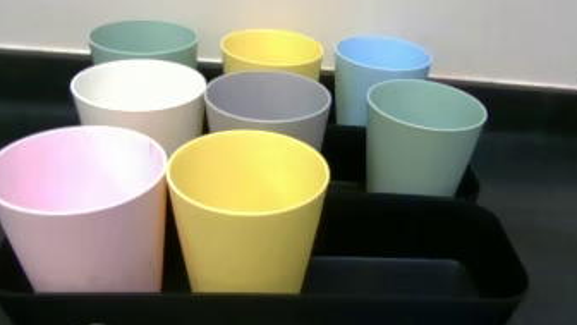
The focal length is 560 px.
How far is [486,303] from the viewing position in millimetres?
254

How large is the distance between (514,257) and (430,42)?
0.809 feet

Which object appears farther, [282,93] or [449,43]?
[449,43]

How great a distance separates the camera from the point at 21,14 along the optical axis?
48.1 cm

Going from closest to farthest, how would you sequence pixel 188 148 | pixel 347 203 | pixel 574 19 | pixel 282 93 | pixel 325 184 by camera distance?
pixel 325 184, pixel 188 148, pixel 347 203, pixel 282 93, pixel 574 19

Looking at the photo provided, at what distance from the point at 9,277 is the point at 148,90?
143 millimetres

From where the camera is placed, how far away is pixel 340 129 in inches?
14.98

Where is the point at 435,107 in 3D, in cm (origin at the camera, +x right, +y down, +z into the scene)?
(9.8, -3.7, 36.5)

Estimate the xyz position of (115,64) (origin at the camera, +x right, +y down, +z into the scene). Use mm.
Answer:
(-105, -60, 367)

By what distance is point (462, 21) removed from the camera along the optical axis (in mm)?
467

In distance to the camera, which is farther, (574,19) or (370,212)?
(574,19)

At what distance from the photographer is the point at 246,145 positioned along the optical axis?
289 millimetres

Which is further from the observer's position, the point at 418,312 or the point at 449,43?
the point at 449,43

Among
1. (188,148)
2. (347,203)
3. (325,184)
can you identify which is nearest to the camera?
(325,184)

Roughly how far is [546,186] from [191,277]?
0.304 meters

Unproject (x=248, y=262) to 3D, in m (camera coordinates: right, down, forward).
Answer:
(-0.017, 0.044, 0.247)

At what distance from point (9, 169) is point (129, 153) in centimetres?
5.1

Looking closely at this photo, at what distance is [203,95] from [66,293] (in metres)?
0.135

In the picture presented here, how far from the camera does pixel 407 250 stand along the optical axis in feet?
1.092

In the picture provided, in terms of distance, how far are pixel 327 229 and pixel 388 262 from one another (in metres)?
0.044

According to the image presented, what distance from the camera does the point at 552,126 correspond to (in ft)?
1.634

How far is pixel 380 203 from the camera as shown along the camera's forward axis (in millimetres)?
319

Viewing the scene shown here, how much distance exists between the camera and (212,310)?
0.839 feet
